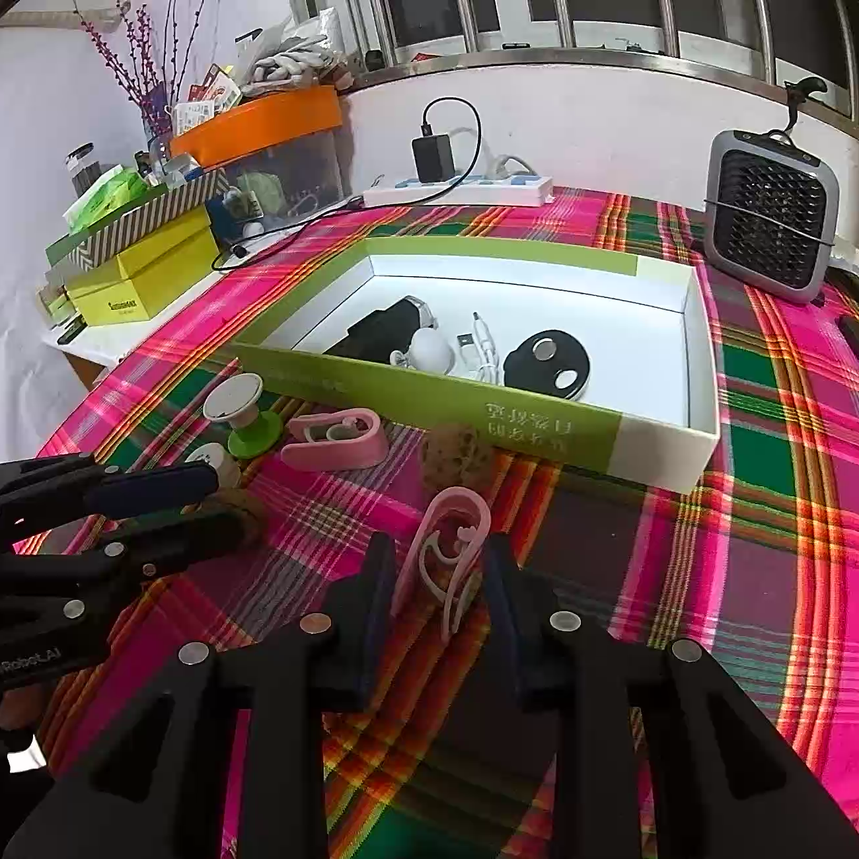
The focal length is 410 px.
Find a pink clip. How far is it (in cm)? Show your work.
Pixel: (332, 439)
Edge pixels: (330, 413), (337, 469)
Size in the image = √((337 - 330)² + (469 - 413)²) = 56 px
Real size ≈ 2.6 cm
Depth = focal length · real size / size in the image = 410 · 2.6 / 56 = 19.0 cm
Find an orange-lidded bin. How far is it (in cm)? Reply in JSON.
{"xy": [270, 120], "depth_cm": 39.0}
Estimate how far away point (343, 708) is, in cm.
6.6
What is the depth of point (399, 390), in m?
0.171
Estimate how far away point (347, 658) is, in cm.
7.2
